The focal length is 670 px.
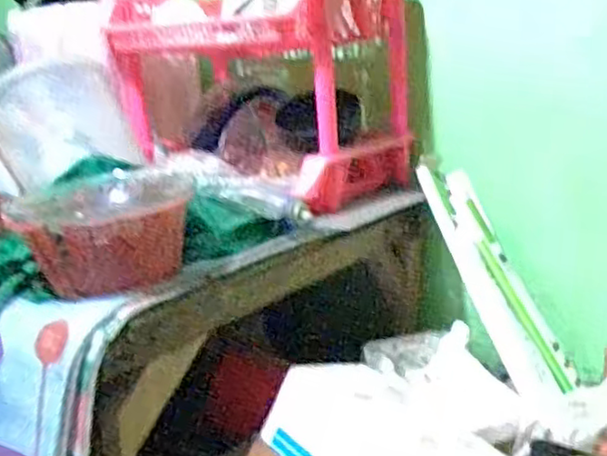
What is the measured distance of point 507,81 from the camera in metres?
1.144

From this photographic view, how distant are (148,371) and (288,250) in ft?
0.870

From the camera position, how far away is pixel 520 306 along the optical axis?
108.5 cm

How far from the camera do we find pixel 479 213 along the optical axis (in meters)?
1.140

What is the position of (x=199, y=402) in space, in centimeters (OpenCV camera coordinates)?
(-13.0, 22.2, 87.7)

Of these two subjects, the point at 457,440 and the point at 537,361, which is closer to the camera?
the point at 457,440

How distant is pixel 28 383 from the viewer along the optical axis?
762mm

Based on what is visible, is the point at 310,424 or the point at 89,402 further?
the point at 310,424

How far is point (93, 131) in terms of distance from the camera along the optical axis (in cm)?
109.1

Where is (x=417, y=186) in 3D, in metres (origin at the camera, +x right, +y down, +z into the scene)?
(0.201, -0.073, 1.169)

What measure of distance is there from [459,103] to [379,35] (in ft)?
0.604

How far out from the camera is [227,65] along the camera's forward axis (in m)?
1.376

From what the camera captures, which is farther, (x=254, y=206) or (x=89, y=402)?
(x=254, y=206)

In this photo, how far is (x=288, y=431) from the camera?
82.6 centimetres

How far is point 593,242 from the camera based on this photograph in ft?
3.664

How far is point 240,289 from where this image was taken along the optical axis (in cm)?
90.2

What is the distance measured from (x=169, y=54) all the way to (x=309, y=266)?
0.530 m

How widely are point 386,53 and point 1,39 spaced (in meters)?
0.692

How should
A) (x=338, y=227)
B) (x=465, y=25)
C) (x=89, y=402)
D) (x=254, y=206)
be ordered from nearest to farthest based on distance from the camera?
1. (x=89, y=402)
2. (x=254, y=206)
3. (x=338, y=227)
4. (x=465, y=25)

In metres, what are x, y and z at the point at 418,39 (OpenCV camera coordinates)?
(0.205, -0.333, 1.185)

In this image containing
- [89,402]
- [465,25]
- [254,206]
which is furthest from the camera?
[465,25]

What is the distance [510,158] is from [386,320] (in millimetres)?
364

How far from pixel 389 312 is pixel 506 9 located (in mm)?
565
